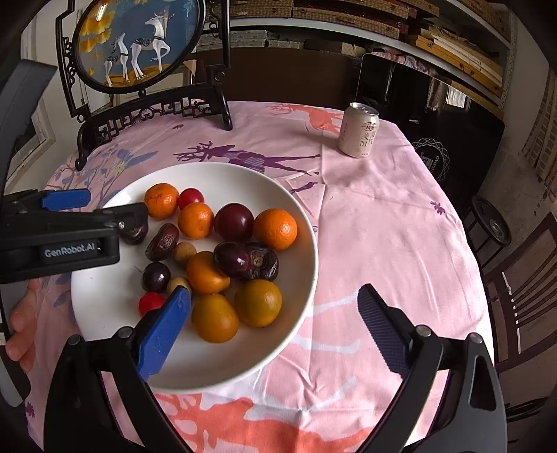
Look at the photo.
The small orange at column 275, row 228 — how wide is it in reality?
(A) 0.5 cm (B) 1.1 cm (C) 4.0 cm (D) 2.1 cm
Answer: C
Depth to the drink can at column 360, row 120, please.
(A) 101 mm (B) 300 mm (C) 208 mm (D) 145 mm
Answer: B
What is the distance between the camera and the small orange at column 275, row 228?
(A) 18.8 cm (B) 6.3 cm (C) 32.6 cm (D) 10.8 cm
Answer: A
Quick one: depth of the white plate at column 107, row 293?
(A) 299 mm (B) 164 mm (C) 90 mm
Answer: B
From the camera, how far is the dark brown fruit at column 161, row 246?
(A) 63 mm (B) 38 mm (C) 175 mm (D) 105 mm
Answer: C
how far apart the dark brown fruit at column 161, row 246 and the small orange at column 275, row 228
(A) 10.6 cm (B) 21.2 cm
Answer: A
